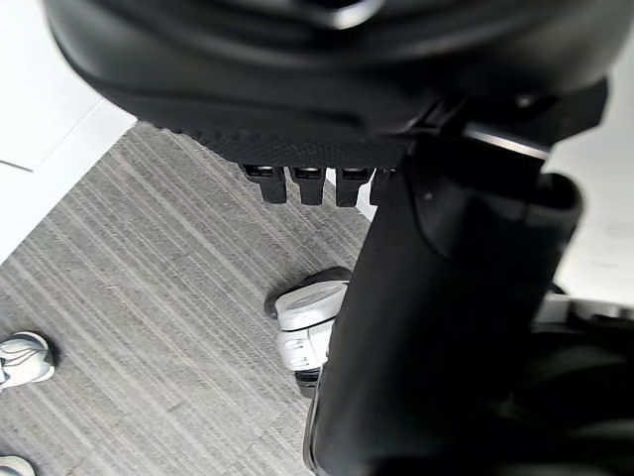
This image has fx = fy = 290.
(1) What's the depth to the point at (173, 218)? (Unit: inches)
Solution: 24.4 in.
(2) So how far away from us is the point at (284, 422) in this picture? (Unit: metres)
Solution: 0.612 m.
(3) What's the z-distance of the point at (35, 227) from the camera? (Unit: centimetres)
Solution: 62.7 cm.
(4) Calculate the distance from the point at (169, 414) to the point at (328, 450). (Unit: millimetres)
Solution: 697 mm.
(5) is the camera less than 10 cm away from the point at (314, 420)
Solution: Yes.
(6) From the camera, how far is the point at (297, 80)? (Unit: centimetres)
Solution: 4.7 cm.
